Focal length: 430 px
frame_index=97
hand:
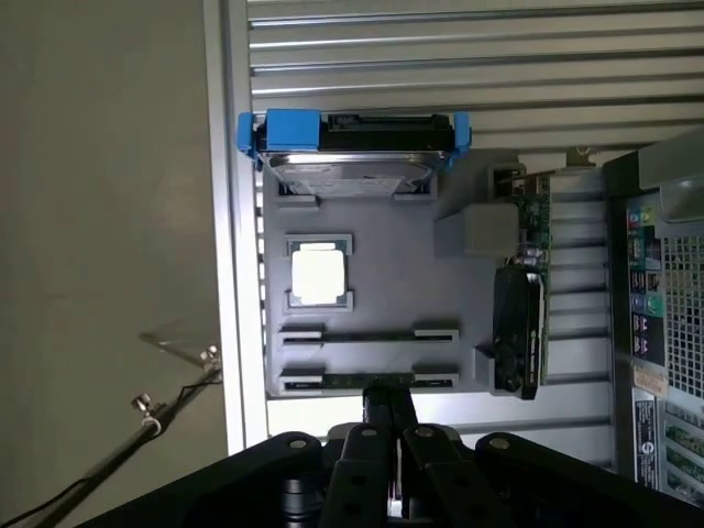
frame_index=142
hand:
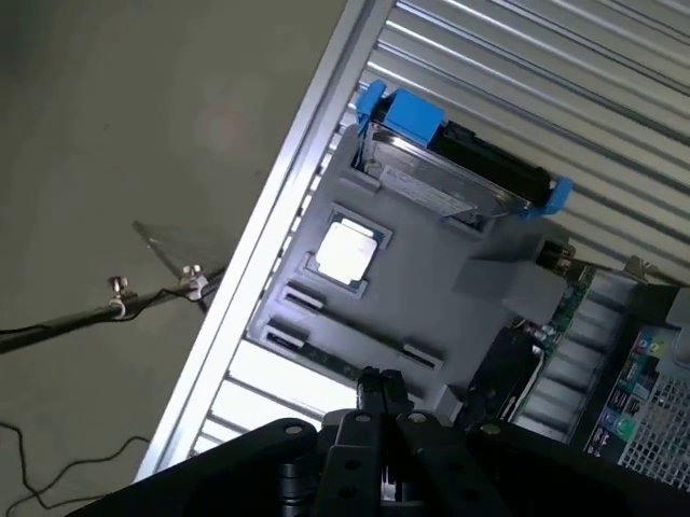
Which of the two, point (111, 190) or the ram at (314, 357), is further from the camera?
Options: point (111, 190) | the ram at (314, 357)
point (111, 190)
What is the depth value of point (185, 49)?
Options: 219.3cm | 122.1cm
122.1cm
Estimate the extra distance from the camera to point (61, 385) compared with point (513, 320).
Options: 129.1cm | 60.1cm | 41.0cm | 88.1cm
88.1cm
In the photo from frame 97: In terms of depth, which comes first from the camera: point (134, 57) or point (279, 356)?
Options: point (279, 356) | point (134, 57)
point (279, 356)
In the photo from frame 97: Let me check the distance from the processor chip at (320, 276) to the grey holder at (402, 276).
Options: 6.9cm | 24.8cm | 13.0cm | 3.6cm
6.9cm
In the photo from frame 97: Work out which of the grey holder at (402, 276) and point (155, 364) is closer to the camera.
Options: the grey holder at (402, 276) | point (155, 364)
the grey holder at (402, 276)
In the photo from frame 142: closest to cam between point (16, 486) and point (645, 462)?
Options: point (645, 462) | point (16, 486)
point (645, 462)
